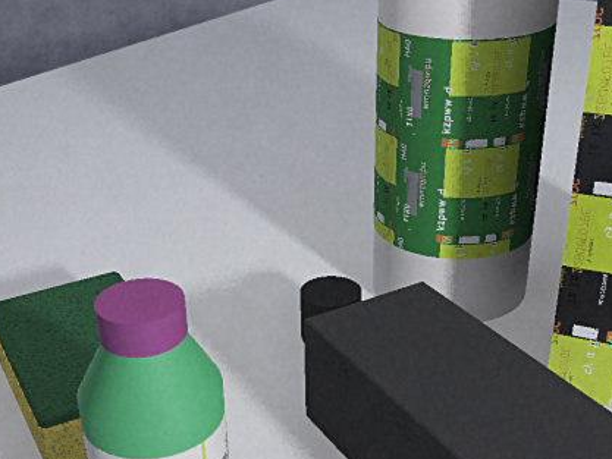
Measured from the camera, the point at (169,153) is 73.4 centimeters away.
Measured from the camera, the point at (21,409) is 42.8 centimeters away.
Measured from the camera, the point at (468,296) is 48.9 centimeters away.
